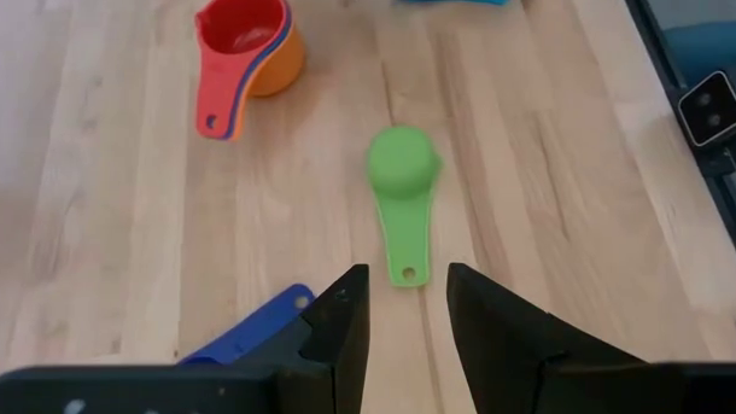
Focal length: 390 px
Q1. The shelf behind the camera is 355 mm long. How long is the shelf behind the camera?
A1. The shelf is 355 mm long.

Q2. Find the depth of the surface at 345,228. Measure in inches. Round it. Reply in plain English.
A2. Approximately 13 in.

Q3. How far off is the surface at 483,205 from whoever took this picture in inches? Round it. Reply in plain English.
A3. About 12 in from the camera.

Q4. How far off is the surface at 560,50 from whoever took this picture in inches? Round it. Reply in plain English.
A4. 14 in or so.

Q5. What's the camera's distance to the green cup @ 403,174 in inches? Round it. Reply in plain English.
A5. The green cup @ 403,174 sits about 12 in away.

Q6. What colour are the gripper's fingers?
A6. The gripper's fingers are black.

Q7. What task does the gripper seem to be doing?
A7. Picking up measuring cups

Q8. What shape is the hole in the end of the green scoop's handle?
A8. The hole is round.

